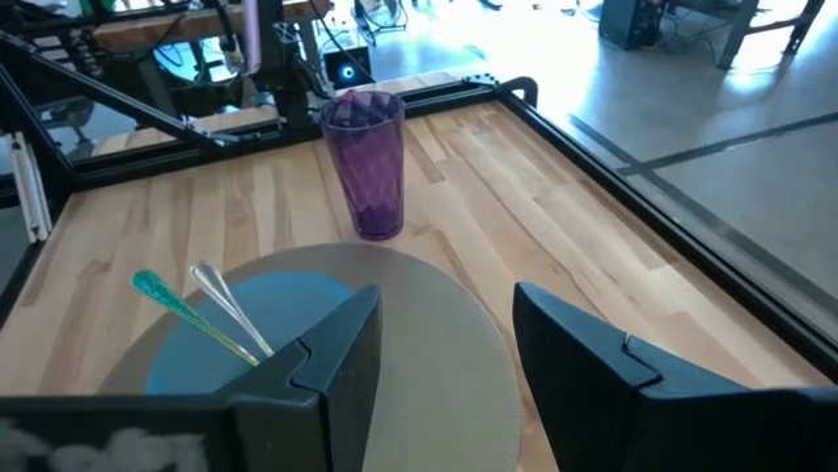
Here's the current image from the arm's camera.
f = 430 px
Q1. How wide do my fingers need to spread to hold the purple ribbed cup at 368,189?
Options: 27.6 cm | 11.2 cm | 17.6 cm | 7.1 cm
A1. 7.1 cm

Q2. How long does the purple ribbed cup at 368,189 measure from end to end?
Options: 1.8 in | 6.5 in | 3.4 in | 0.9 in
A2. 6.5 in

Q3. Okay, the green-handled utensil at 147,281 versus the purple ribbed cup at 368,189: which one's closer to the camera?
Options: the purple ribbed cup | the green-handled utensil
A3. the green-handled utensil

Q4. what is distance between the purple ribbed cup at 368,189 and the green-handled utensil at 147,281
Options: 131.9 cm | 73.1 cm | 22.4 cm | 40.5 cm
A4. 22.4 cm

